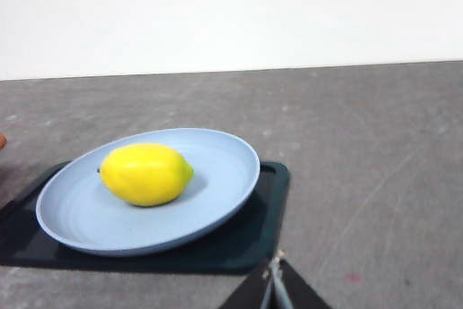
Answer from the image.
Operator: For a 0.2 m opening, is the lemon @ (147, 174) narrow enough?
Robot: yes
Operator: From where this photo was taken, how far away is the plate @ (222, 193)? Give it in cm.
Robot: 37.5 cm
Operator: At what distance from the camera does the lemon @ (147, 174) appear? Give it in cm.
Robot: 34.3 cm
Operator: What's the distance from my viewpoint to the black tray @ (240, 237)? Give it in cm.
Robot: 32.8 cm
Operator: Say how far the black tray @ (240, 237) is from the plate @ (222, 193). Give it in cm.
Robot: 6.3 cm
